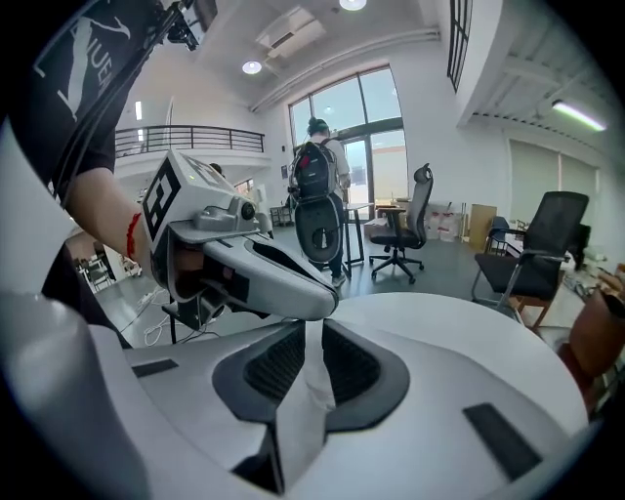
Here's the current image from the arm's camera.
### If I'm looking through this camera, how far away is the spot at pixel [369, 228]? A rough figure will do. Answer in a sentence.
It's roughly 3.0 meters from the lens.

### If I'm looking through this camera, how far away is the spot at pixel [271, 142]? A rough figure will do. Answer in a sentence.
It's roughly 4.8 meters from the lens.

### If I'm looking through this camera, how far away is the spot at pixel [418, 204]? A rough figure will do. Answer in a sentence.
It's roughly 1.3 meters from the lens.

